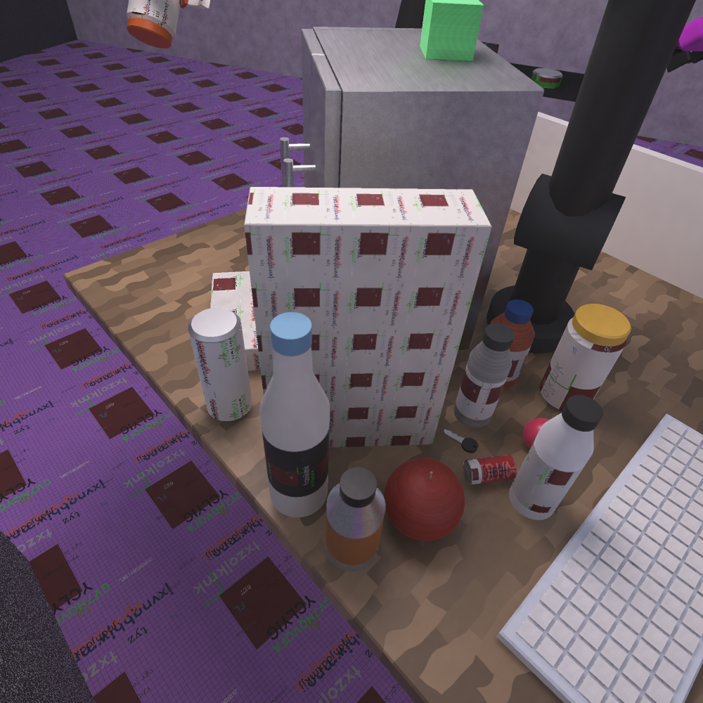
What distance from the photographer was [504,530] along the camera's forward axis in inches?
19.90

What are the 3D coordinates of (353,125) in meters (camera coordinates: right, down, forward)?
(0.002, -0.206, 0.456)

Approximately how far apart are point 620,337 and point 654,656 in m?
0.294

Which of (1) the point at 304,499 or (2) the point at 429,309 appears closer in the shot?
(2) the point at 429,309

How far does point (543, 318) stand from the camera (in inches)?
26.70

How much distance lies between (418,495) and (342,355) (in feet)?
0.477

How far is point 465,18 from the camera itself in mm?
498

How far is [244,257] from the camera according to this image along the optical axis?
0.827 meters

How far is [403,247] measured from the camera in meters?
0.387

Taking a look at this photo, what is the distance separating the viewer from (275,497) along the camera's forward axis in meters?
0.493

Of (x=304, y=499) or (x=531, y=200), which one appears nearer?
(x=304, y=499)

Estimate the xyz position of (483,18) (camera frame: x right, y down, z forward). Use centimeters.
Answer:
(76.6, -193.4, 291.3)

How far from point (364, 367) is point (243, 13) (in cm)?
375.4

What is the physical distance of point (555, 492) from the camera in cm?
47.7

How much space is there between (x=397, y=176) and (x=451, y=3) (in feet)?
0.569

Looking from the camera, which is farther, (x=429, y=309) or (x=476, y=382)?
(x=476, y=382)

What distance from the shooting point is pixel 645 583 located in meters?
0.457
